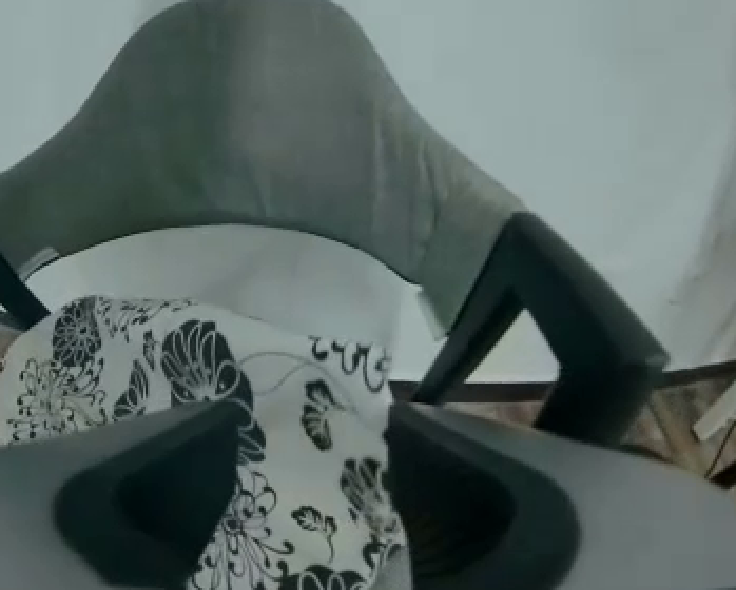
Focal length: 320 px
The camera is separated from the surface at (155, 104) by 10.1in.
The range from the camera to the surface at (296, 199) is 12.7in.
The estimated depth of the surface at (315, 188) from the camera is 12.2in.
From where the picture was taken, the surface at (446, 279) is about 9.2in away.
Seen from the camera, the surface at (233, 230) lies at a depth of 19.1in.
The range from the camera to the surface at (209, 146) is 11.7in.
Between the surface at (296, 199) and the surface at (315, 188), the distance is 1.0in.
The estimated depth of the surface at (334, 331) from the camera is 24.7in.
